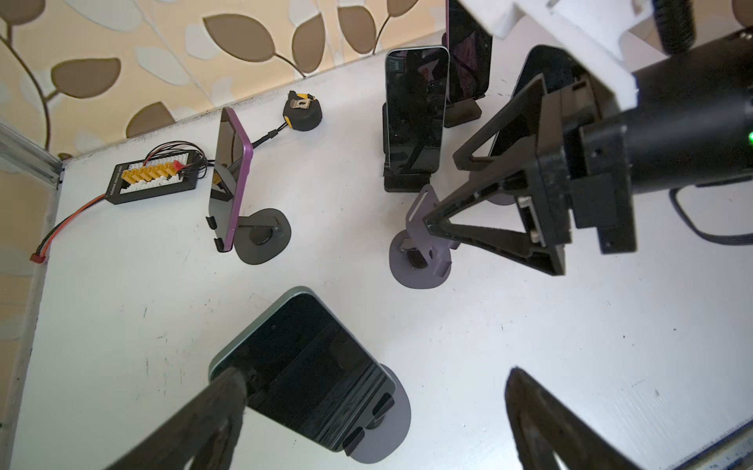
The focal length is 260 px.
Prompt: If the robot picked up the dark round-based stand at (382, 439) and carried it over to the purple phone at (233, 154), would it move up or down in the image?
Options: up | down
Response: up

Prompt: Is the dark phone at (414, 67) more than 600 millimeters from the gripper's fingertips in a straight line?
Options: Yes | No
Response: No

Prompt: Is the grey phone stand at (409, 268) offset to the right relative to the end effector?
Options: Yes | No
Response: Yes

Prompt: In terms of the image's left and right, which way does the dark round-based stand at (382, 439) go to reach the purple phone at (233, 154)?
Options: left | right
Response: left

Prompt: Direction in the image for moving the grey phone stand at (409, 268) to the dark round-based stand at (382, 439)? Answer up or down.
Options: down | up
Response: down

